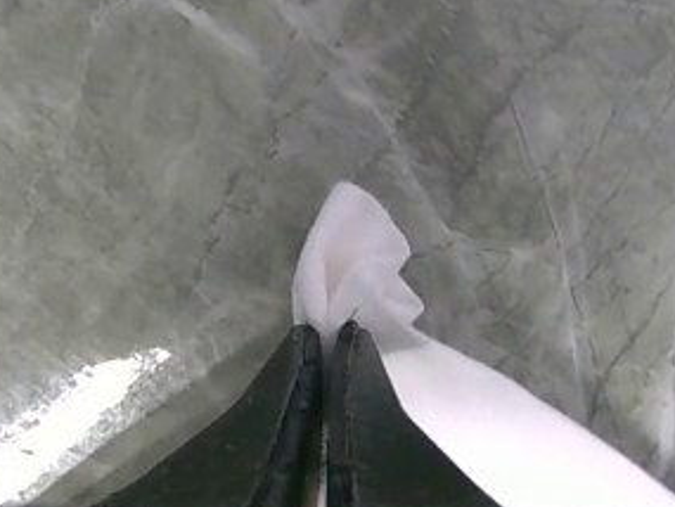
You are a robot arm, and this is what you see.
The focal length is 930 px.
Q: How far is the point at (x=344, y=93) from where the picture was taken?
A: 148 mm
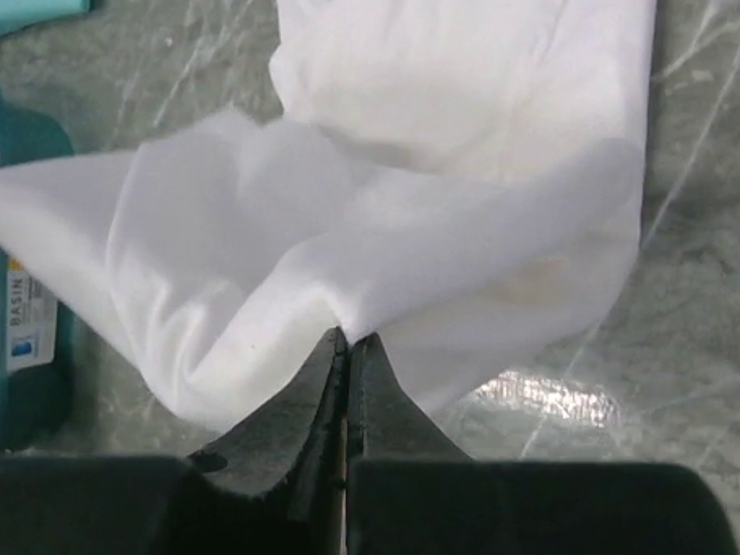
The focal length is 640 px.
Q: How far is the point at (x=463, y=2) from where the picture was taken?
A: 357 mm
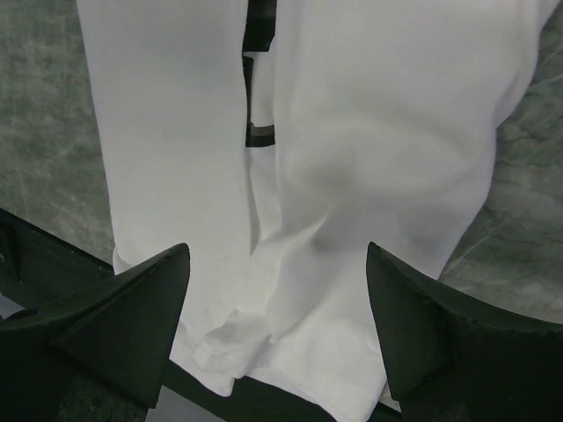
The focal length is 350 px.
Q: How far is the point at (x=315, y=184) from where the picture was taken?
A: 184 mm
